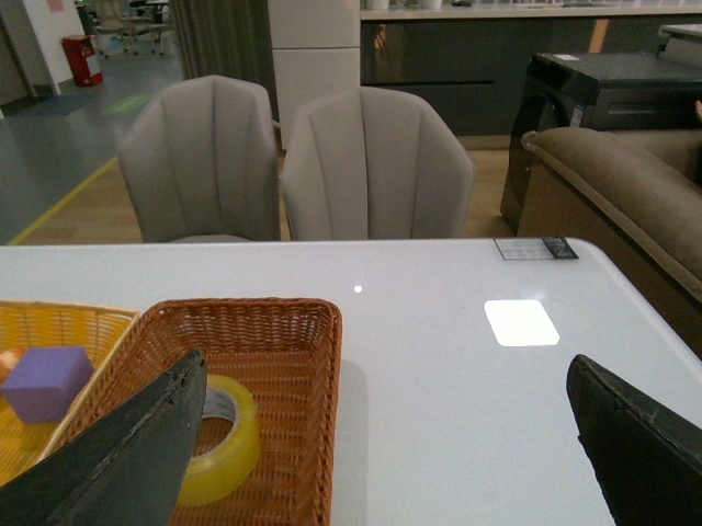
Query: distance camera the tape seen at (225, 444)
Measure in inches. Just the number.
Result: 14.8
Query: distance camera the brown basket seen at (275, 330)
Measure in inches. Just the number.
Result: 21.2
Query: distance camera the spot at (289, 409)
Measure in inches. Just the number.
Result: 18.8
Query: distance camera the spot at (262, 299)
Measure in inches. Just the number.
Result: 20.8
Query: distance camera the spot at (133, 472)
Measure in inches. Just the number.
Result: 2.8
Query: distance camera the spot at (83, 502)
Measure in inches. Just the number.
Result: 2.4
